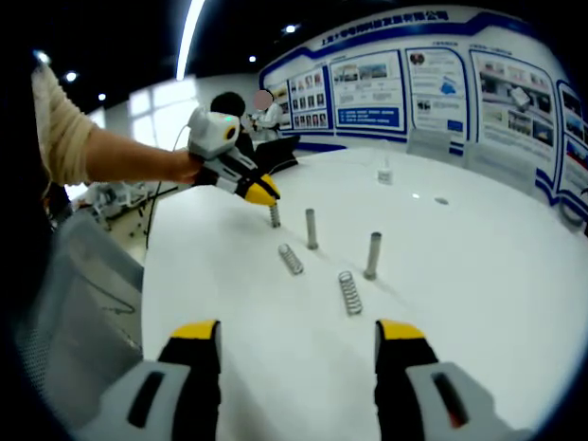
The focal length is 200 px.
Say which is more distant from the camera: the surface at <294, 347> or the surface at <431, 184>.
The surface at <431, 184>

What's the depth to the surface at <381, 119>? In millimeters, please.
2046 millimeters

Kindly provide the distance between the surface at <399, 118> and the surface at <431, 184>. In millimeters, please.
1898 millimeters

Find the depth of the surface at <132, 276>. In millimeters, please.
246 millimeters

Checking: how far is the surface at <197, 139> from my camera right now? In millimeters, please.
261 millimeters

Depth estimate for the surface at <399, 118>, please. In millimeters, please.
1833 millimeters

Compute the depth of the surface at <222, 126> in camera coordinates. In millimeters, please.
258 millimeters

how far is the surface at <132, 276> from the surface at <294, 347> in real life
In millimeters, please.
295 millimeters

